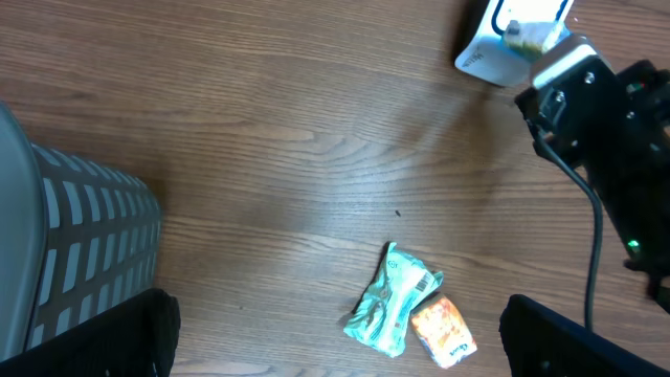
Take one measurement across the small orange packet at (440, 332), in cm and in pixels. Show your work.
Real span ≈ 5.5 cm
Endpoints: (423, 343), (463, 319)
Span in pixels = √((463 - 423)² + (343 - 319)²) = 47 px
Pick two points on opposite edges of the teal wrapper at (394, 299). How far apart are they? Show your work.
Real span ≈ 11.0 cm
Endpoints: (369, 345), (417, 260)
Span in pixels = √((417 - 369)² + (345 - 260)²) = 98 px
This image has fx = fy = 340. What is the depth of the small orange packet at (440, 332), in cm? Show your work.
Depth = focal length · real span / span in pixels = 340 · 5.5 / 47 = 39.8 cm
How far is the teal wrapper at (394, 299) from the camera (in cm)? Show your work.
Depth = focal length · real span / span in pixels = 340 · 11.0 / 98 = 38.2 cm
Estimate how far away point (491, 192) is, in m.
0.441
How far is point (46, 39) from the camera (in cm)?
37.3
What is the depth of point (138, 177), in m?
0.385
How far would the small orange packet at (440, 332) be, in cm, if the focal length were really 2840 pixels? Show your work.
Depth = focal length · real span / span in pixels = 2840 · 5.5 / 47 = 332.3 cm
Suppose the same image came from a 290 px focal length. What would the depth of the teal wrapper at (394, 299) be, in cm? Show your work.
Depth = focal length · real span / span in pixels = 290 · 11.0 / 98 = 32.6 cm
